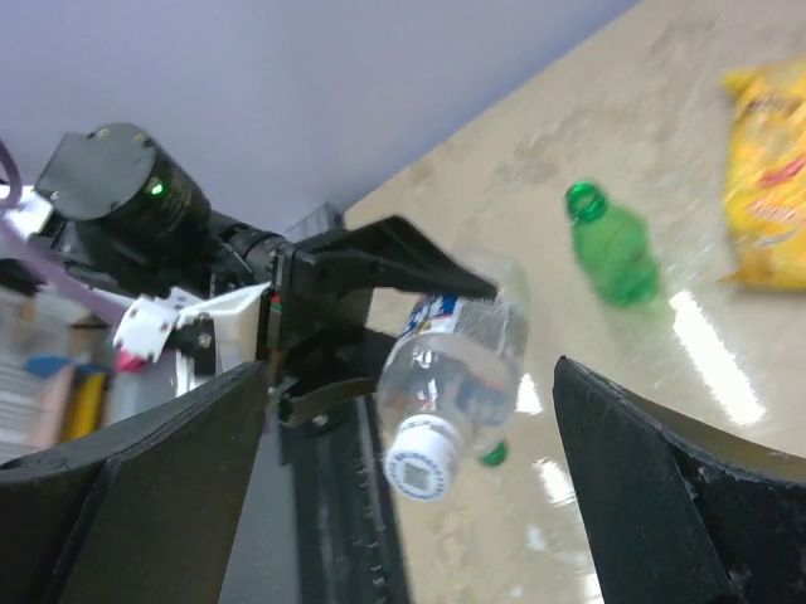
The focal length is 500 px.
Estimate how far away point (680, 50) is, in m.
0.562
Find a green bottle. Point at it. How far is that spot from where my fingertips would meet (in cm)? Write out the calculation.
Where the fingertips would meet: at (408, 369), depth: about 14.9 cm
Green bottle: at (611, 238), depth: about 39.0 cm
Forward = object depth - fingertip depth = 39.0 - 14.9 = 24.1 cm
Right of the fingertips: about 15.8 cm
Down from the fingertips: about -7.4 cm
Total distance = sqrt(forward^2 + right^2 + down^2) = sqrt(24.1^2 + 15.8^2 + (-7.4)^2) = 29.8 cm
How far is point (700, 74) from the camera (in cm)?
53.4
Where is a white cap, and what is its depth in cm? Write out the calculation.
Location: (421, 462)
Edge pixels: (405, 494), (442, 419)
Size in pixels = sqrt((442 - 405)^2 + (494 - 419)^2) = 84 px
Physical size: about 3.5 cm
Depth = focal length * physical size / size in pixels = 500 * 3.5 / 84 = 20.8 cm
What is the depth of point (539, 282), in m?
0.546
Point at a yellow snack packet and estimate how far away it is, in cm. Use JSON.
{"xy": [765, 188], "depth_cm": 43.0}
